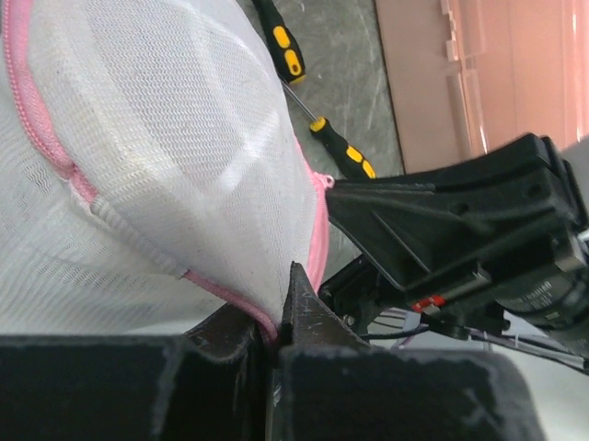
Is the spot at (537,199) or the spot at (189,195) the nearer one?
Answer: The spot at (189,195).
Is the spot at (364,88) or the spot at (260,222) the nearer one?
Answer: The spot at (260,222).
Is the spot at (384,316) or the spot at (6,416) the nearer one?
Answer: The spot at (6,416).
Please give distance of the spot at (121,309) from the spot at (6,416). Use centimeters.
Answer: About 9.1 centimetres.
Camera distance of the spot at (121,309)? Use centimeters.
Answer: About 11.6 centimetres.
